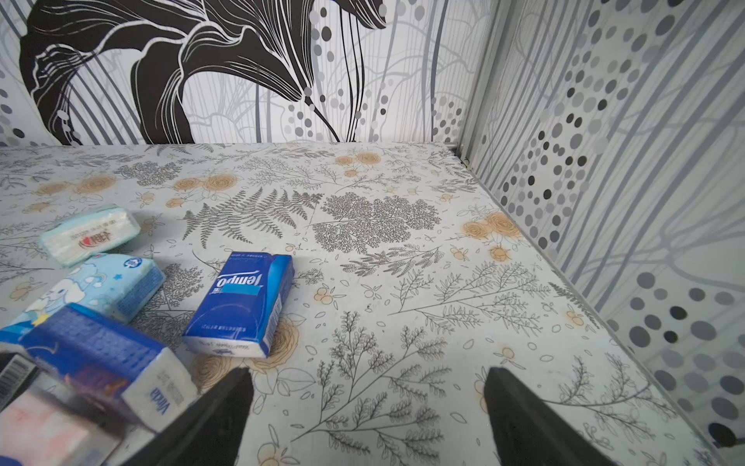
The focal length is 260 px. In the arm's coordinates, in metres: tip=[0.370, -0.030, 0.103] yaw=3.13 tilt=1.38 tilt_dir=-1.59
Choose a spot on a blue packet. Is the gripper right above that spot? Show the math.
Blue packet: at (231, 327)
Going straight down, the gripper lands at: (361, 460)
Error right in the picture ~ -0.088 m
Error up in the picture ~ 0.055 m
Picture right, in the arm's axes = (cos(yaw), sin(yaw)) = (cos(3.13), sin(3.13)) = (-1.000, 0.012)
Picture up, in the arm's axes = (-sin(yaw), cos(yaw)) = (-0.012, -1.000)
Move = error right * picture right + error up * picture up = -0.088 * (-1.000, 0.012) + 0.055 * (-0.012, -1.000) = (0.087, -0.056) m
Goal = tip + move = (0.370, -0.030) + (0.087, -0.056) = (0.457, -0.086) m
Distance to move = sqrt(0.087**2 + (-0.056)**2) = 0.103 m
Lined up (within 0.02 m)? 0.103 >= 0.02, so no
